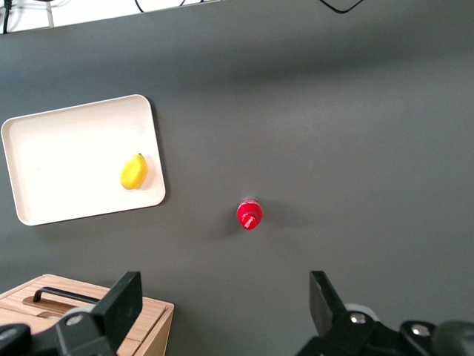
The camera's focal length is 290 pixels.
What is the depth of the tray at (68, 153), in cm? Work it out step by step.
Physical span ≈ 36.8 cm
Edges: (10, 175), (157, 147)
Span in the image = √((157 − 10)² + (175 − 147)²) = 150 px
Depth = focal length × physical span / span in the image = 290 × 36.8 / 150 = 71.1 cm
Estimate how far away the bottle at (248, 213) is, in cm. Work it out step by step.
Physical span ≈ 5.4 cm
Edges: (236, 213), (262, 213)
Span in the image = 262 − 236 = 26 px
Depth = focal length × physical span / span in the image = 290 × 5.4 / 26 = 60.2 cm
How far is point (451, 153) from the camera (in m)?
0.657
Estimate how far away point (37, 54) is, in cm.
67.4
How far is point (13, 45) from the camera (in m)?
0.675
